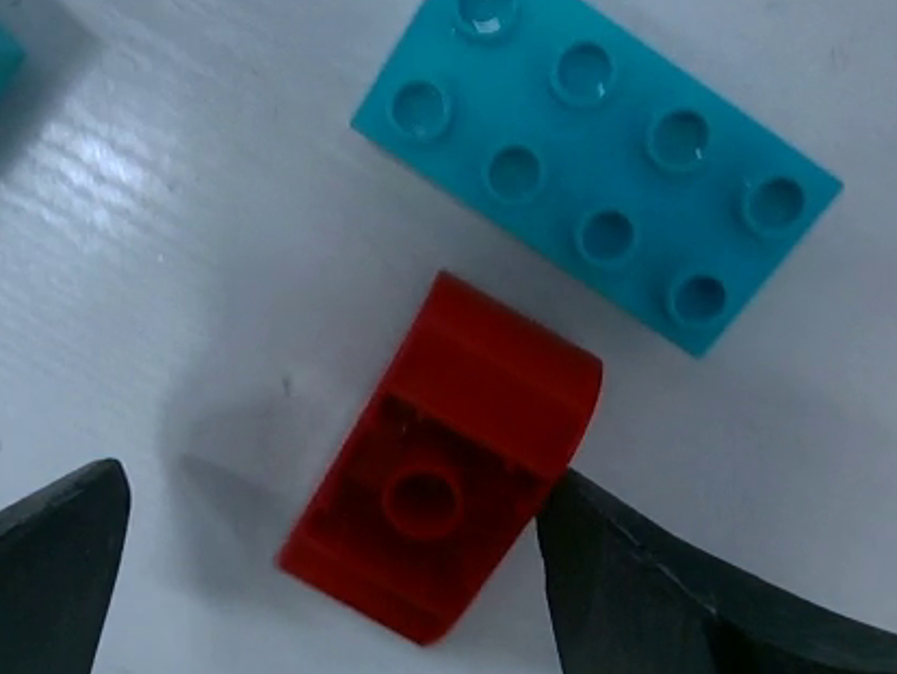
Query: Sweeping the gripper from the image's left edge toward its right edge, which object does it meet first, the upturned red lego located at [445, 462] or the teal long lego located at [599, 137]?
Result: the upturned red lego
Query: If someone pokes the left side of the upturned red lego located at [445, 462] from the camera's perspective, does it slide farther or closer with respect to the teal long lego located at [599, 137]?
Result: closer
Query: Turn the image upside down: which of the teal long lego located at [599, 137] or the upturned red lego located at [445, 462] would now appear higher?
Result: the upturned red lego
